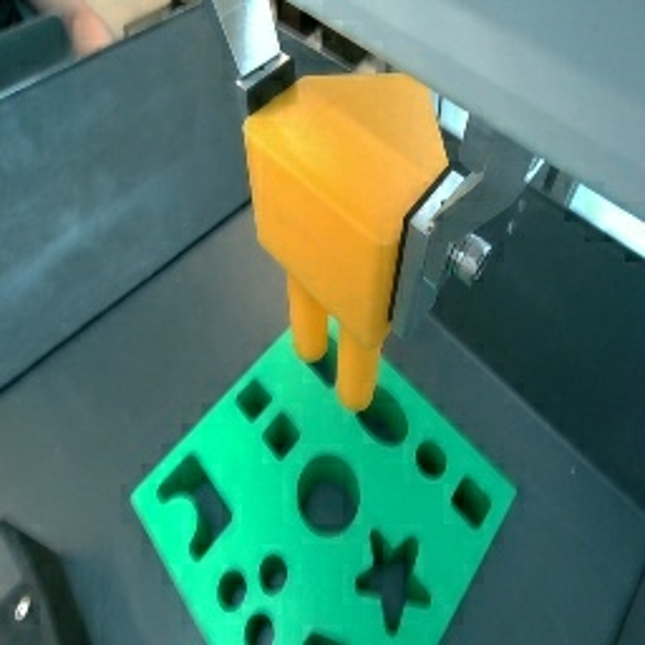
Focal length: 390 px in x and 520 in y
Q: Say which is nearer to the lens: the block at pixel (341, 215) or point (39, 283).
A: the block at pixel (341, 215)
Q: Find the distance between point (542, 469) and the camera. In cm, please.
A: roughly 38.4 cm
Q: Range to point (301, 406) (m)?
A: roughly 0.368 m
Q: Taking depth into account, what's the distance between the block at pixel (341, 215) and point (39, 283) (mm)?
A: roughly 477 mm
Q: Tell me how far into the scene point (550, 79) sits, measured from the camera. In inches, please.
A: roughly 2.4 in
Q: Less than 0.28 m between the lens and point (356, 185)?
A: yes
